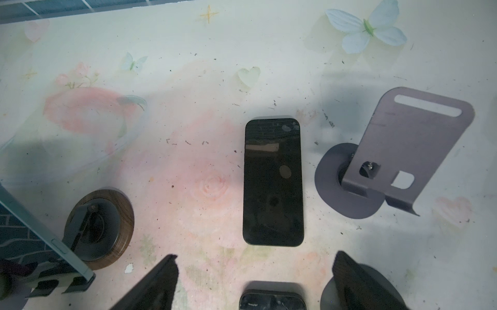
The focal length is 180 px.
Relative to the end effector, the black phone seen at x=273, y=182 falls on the right.
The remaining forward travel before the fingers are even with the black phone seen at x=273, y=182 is 0.12 metres.
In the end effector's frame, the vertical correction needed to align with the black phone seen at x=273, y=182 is 0.03 metres down.
